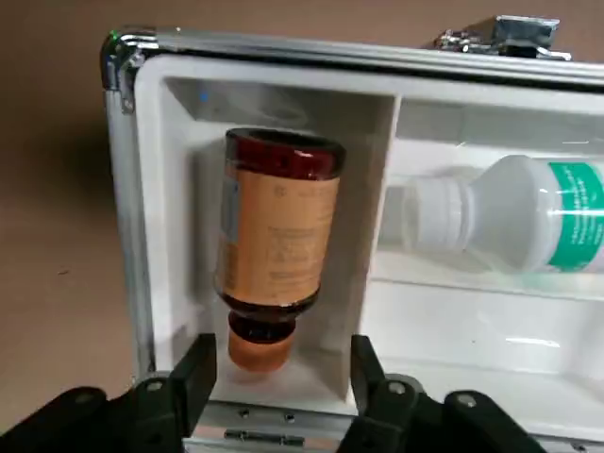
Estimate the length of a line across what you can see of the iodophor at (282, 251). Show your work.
Physical size ~ 3.9 cm
Edge pixels: (220, 248), (325, 254)
Apparent size = sqrt((325 - 220)**2 + (254 - 248)**2) = 105 px
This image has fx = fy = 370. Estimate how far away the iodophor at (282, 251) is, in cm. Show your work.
Depth = focal length * physical size / apparent size = 370 * 3.9 / 105 = 13.7 cm
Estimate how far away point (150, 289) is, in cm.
14.2
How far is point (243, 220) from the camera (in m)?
0.126
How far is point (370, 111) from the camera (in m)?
0.146
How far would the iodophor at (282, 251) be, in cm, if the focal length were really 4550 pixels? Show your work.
Depth = focal length * physical size / apparent size = 4550 * 3.9 / 105 = 169.0 cm
